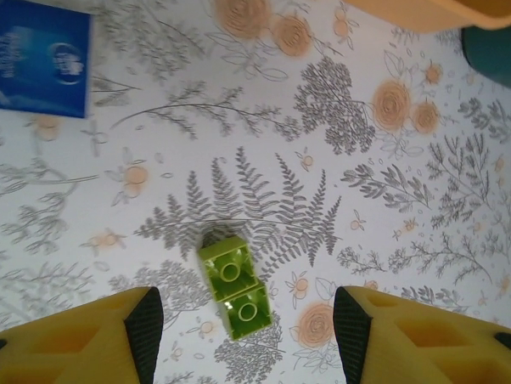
Which of the image's two halves, left or right, should you print if you want the part of the shallow orange plastic tray at (419,3) in the print?
right
Moving sideways, through which edge could the shallow orange plastic tray at (419,3) leave the frame only after the longer trip: left or right?
left
